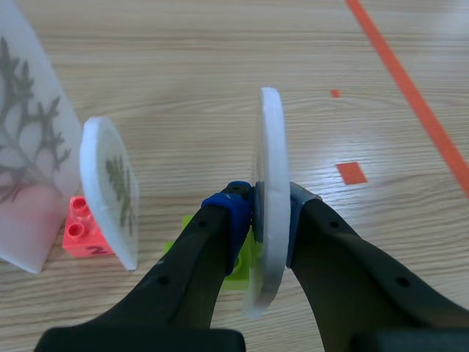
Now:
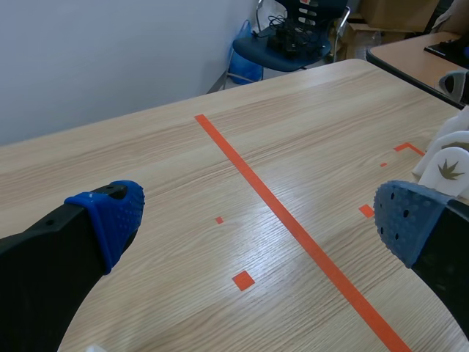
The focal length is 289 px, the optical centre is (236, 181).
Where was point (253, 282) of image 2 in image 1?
[364, 180]
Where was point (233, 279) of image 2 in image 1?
[337, 166]
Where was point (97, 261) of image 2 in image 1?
on the gripper
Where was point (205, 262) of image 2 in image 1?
[303, 133]
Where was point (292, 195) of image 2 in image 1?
[446, 100]
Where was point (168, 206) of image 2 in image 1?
[271, 56]
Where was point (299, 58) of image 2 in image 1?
out of view
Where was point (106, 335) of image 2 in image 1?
[152, 165]
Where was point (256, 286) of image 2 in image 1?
[368, 187]
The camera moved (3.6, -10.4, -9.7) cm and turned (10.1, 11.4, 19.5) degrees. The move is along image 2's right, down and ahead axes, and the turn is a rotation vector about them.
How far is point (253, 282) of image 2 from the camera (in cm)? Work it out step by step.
Match in image 1: (364, 180)
Lens distortion: small
Without the rotation = (364, 180) rotated by (-10.1, -11.4, -19.5) degrees = (302, 198)
Parallax in y = 198 - 282 = -84 px
Pixels from centre = 198 - 181 = 17 px
Depth = (focal length * move down - pixels from centre * move ahead) / parallax = (289 * (-10.4) - 17 * (-9.7)) / (-84) = (-3005.6 - (-164.9)) / (-84) = -2840.7 / (-84) = 33.8 cm
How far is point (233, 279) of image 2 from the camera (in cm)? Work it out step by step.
Match in image 1: (337, 166)
Lens distortion: small
Without the rotation = (337, 166) rotated by (-10.1, -11.4, -19.5) degrees = (275, 194)
Parallax in y = 194 - 279 = -85 px
Pixels from centre = 194 - 181 = 13 px
Depth = (focal length * move down - pixels from centre * move ahead) / parallax = (289 * (-10.4) - 13 * (-9.7)) / (-85) = (-3005.6 - (-126.1)) / (-85) = -2879.5 / (-85) = 33.9 cm
